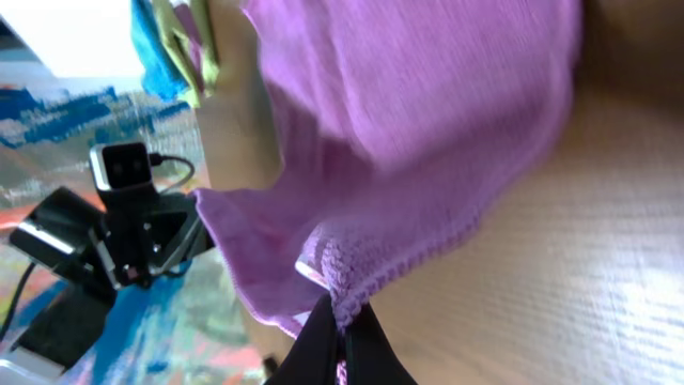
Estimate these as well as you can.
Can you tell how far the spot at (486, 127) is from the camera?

roughly 14 cm

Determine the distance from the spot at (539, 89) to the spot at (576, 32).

roughly 2 cm

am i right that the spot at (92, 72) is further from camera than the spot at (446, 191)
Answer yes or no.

yes

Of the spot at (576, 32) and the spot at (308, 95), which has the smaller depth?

the spot at (576, 32)

